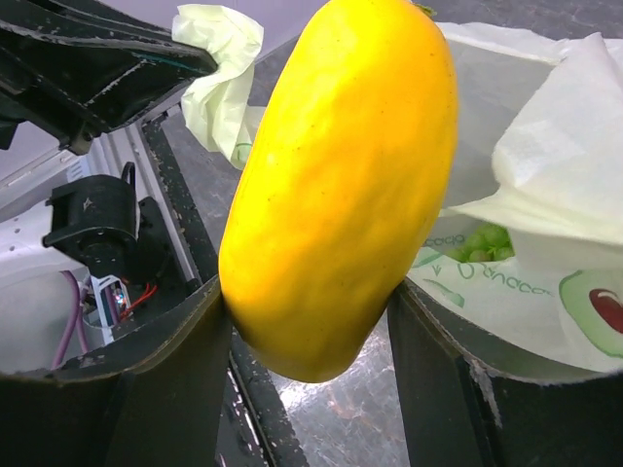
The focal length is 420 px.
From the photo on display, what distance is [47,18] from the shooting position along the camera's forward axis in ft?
0.68

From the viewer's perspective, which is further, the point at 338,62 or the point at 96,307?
the point at 96,307

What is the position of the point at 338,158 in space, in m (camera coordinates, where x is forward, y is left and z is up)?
(0.102, -0.007, 0.018)

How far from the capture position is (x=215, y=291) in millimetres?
124

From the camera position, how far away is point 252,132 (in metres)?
0.24

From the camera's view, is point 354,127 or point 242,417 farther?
point 242,417

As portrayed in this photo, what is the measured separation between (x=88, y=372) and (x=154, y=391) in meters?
0.01

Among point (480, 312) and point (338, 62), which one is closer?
point (338, 62)

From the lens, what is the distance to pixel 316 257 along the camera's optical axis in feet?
0.36

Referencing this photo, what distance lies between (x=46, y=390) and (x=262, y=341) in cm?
8.3

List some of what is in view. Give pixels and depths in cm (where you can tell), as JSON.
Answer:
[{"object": "pale-green bag", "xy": [606, 195]}, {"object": "bumpy green fruit", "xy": [484, 241], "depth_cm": 39.3}]

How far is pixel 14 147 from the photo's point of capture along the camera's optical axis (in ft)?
2.15

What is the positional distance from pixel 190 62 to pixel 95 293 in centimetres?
40.1

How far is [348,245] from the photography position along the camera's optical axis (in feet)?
0.36

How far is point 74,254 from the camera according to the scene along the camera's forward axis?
0.41 meters

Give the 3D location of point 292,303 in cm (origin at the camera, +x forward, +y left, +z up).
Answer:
(11.6, 0.5, -1.9)

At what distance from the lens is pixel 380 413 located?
38.0 cm

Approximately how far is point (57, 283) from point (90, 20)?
443mm
